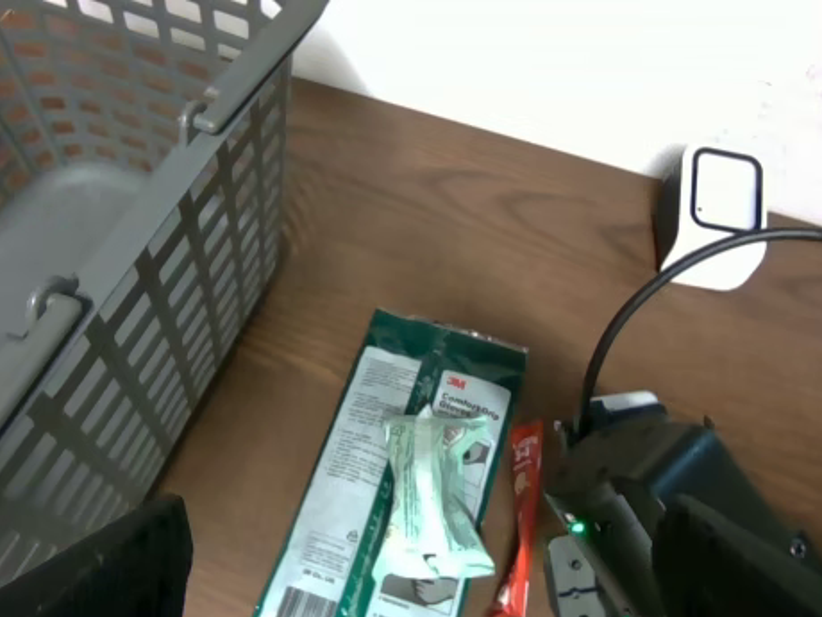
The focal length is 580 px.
### Relative to the pale green pouch near (433, 544), how far left/right, up/down and forward/back is the slim red sachet near (508, 608), using the camera's directions?
52 mm right / 49 mm down / 10 mm forward

### Does a leftward translation of the gripper move it toward the green packet near (436, 365)? (Y/N)
N

### On screen, is the green packet near (436, 365) positioned down or up compared with the slim red sachet near (508, 608)?
up

